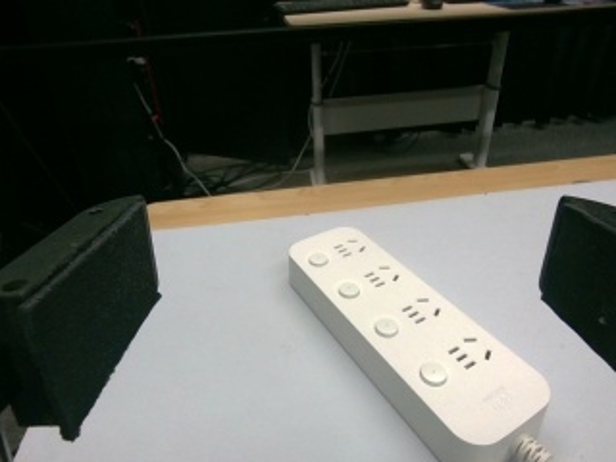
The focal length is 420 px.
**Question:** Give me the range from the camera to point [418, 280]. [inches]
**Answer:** That's 12.1 inches.

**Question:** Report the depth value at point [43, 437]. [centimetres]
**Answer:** Around 25.1 centimetres.

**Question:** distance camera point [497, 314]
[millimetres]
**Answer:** Its depth is about 314 millimetres.

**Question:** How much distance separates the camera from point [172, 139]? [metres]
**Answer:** I'd estimate 2.243 metres.

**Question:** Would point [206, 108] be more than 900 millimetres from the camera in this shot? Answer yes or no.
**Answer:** Yes.

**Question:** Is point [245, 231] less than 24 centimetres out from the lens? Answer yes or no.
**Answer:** No.

